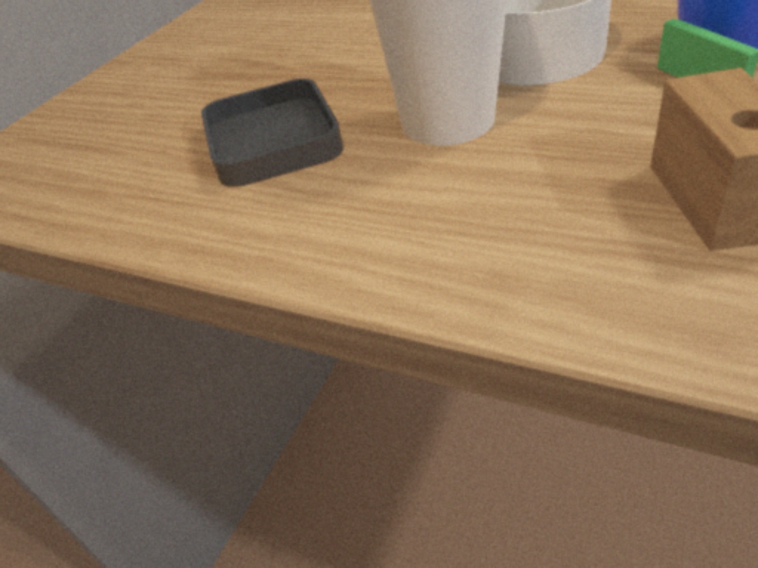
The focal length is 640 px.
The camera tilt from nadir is 48 deg.
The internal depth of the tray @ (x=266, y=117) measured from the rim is 1.3 cm.
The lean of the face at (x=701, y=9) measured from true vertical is 7 deg.
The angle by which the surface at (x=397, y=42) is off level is 83 deg.
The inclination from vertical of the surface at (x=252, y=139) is 90 deg.
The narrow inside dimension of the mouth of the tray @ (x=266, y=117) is 7.2 cm.
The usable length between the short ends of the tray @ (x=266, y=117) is 8.5 cm.
